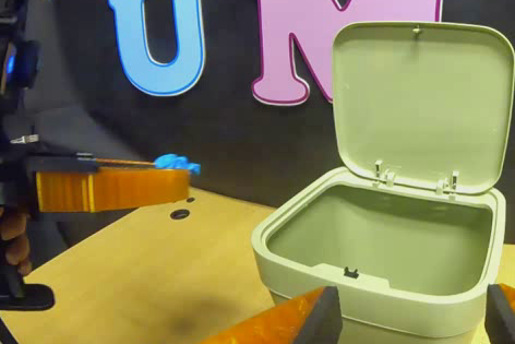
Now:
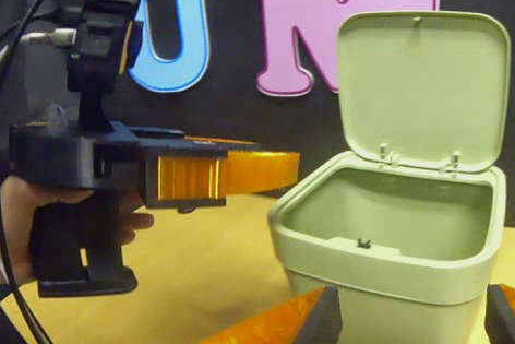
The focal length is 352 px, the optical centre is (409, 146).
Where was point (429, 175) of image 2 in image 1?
[425, 195]
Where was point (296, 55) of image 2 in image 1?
[292, 62]
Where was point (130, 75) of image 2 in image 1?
[125, 78]
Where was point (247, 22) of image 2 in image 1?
[243, 27]
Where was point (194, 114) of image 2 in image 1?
[191, 119]
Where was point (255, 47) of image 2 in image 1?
[252, 53]
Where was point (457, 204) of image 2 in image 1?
[455, 225]
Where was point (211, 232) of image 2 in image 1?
[209, 234]
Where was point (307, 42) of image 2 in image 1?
[303, 49]
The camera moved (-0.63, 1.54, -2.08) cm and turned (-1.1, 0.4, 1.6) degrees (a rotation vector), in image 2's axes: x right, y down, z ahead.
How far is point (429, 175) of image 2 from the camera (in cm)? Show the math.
In image 1: (425, 195)
Lens distortion: too large to triangulate
Depth ≈ 41.3 cm
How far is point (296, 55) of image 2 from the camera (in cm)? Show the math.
In image 1: (292, 62)
Lens distortion: too large to triangulate
Depth ≈ 54.3 cm
